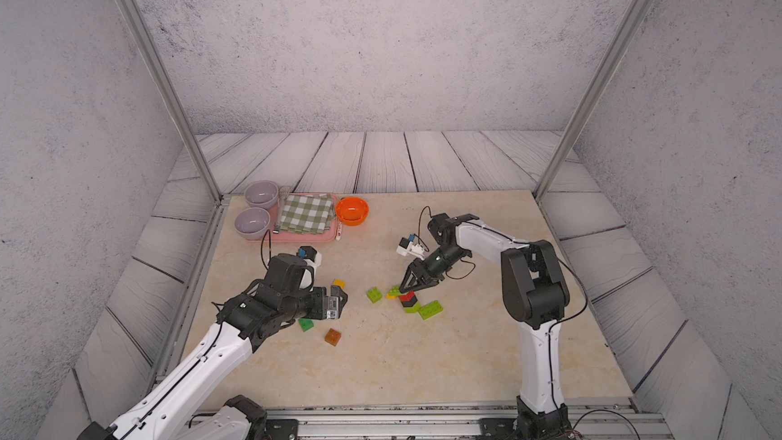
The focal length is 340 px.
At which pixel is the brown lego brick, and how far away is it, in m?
(331, 336), 0.883 m
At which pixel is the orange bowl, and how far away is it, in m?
(352, 211), 1.139 m
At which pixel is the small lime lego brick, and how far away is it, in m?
(375, 295), 0.960 m
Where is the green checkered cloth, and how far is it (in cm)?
(312, 213), 116.6 cm
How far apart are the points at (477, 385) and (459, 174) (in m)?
0.688
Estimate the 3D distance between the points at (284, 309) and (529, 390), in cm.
49.0
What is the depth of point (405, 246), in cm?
92.8
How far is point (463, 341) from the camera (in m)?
0.889
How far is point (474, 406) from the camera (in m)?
0.812
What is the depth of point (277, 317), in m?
0.559
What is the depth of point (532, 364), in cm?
62.1
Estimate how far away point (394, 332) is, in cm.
91.0
